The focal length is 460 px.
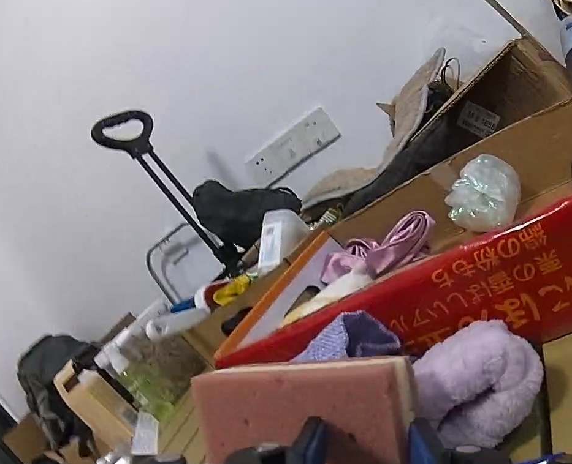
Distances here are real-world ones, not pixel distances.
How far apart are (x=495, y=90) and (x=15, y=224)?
173.0 centimetres

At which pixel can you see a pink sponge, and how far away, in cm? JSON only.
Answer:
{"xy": [305, 398], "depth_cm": 14.9}

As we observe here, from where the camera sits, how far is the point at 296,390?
0.151 meters

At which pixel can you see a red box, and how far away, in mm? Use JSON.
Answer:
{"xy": [487, 284], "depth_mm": 193}

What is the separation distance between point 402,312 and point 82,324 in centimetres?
170.3

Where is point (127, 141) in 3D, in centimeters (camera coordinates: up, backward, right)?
(20.9, -96.1, -35.4)

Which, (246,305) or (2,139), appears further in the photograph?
(2,139)

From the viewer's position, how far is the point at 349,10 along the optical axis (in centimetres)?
93.0

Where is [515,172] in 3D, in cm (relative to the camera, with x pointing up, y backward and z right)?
(5.6, -34.5, 18.7)

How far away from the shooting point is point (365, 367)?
0.136 meters

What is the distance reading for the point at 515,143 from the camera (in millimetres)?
361

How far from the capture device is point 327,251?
17.98 inches

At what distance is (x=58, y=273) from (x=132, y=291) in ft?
1.241

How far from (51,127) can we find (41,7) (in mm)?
422

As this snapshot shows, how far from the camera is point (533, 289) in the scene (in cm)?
18.4

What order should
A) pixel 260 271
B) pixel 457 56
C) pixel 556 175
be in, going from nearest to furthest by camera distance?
pixel 556 175 → pixel 260 271 → pixel 457 56

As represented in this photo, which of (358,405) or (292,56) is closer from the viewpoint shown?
(358,405)

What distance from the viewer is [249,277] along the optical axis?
55.8cm

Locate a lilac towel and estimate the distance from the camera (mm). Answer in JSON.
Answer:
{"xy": [481, 380], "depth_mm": 144}

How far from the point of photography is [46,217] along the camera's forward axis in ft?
5.001
